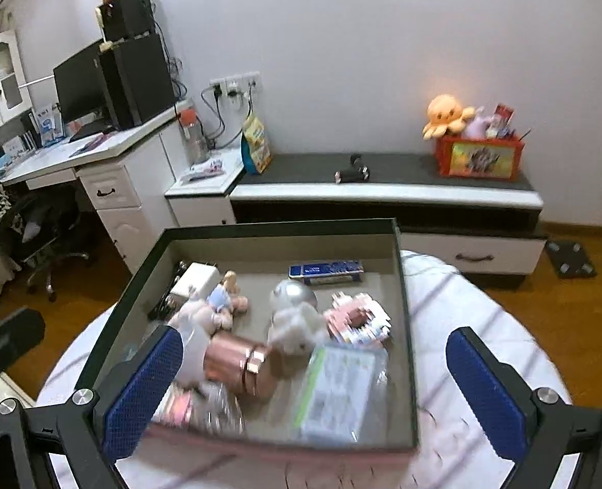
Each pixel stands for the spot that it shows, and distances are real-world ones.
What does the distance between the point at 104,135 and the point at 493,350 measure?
5.047ft

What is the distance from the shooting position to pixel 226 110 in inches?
52.38

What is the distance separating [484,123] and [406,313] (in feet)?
3.47

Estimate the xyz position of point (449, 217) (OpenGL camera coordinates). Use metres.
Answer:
(0.526, 0.095, -1.037)

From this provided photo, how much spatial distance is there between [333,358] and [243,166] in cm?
117.2

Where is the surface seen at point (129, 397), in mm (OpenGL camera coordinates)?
(-47, -42, -70)

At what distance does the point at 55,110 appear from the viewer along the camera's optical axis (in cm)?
149.4

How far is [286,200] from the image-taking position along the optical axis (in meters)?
1.14

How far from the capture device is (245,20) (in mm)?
1056

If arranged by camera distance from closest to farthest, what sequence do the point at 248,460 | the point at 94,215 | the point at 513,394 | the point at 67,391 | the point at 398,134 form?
the point at 513,394 < the point at 248,460 < the point at 67,391 < the point at 398,134 < the point at 94,215

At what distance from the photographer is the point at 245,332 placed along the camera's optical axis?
30.5 centimetres

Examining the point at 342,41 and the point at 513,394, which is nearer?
the point at 513,394

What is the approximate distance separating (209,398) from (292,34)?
1.29 meters

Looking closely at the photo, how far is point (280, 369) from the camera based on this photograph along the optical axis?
26.0 centimetres

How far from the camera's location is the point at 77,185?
5.759 ft

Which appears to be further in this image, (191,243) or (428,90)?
(428,90)

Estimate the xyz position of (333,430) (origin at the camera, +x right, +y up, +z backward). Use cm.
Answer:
(2.1, -12.7, -18.9)

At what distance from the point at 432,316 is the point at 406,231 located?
848 millimetres

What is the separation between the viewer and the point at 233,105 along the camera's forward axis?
4.289 feet

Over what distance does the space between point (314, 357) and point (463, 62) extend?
1256mm

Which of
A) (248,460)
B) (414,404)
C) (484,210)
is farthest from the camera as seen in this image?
(484,210)

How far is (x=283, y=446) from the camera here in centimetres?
16.5

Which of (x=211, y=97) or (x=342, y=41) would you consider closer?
(x=342, y=41)
